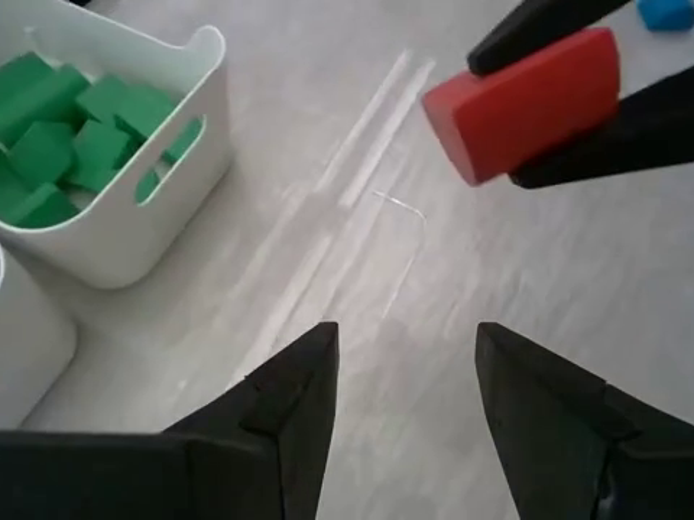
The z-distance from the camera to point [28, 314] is 8 in.
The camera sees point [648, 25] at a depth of 15 in.
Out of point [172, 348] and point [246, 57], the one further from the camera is point [246, 57].
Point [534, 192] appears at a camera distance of 12 in.
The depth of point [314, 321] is 10 in.
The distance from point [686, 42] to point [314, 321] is 15 in.
